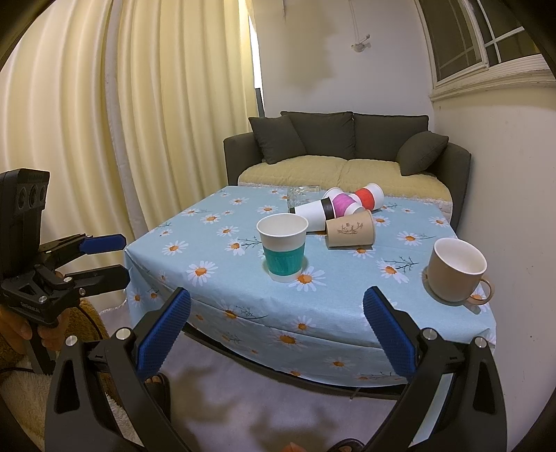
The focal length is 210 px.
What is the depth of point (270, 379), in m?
0.54
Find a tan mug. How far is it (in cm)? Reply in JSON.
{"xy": [450, 253], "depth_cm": 25.7}
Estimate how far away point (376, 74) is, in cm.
113.1
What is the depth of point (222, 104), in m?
1.31
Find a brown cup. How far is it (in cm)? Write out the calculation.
Position in the image: (354, 229)
Edges: (349, 215), (351, 246)
Size in the image = √((351 - 349)² + (246 - 215)²) = 31 px
Real size ≈ 5.7 cm
Distance = focal length × real size / size in the image = 210 × 5.7 / 31 = 38.6 cm
